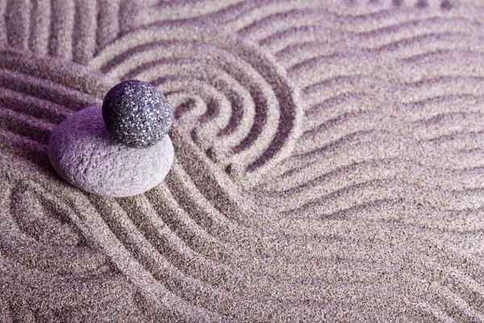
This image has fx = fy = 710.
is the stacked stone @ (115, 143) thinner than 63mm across yes
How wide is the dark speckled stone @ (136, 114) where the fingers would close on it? about 22mm
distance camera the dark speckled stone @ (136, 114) about 214mm
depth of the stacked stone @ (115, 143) about 227mm
